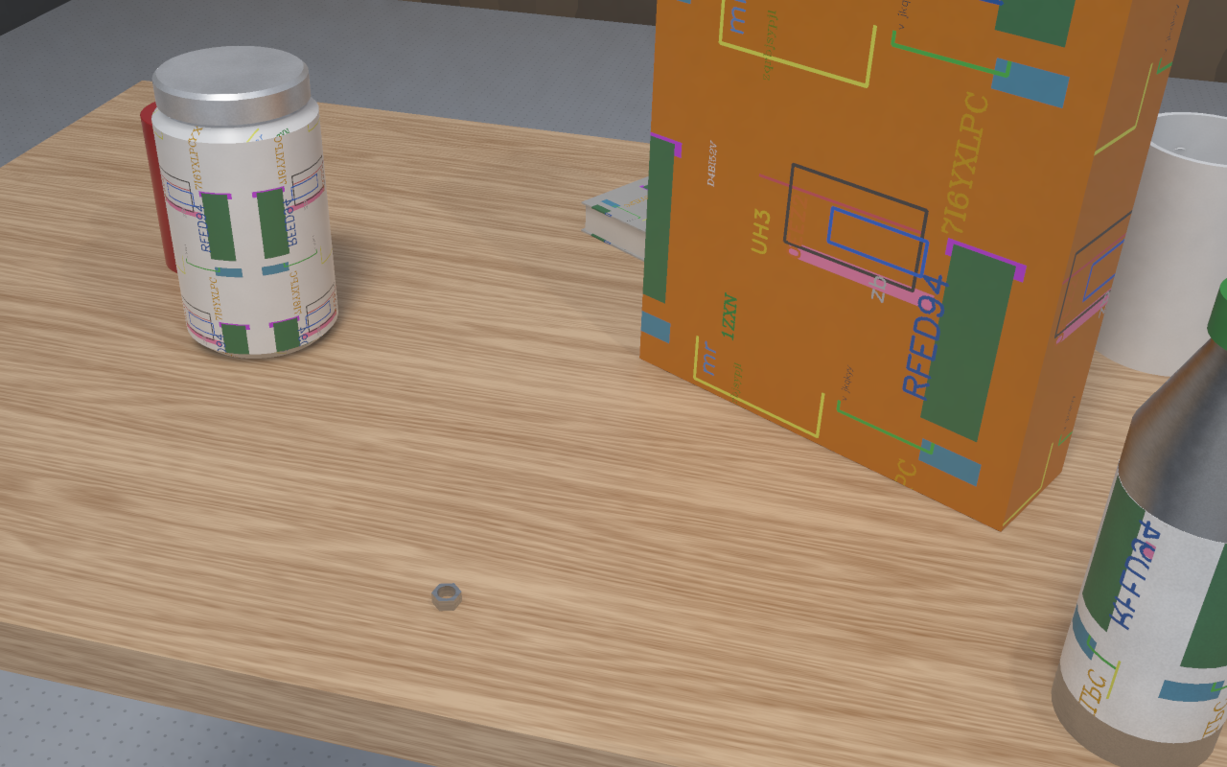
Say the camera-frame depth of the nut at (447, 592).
Its depth is about 487 mm.
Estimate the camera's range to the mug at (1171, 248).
Approximately 603 mm.
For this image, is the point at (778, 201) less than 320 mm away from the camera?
nope
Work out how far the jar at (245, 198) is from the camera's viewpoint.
The camera is 573 mm from the jar at (245, 198).
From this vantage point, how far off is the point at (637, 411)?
Depth: 595 mm.
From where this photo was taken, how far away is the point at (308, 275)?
I'd say 609 mm.
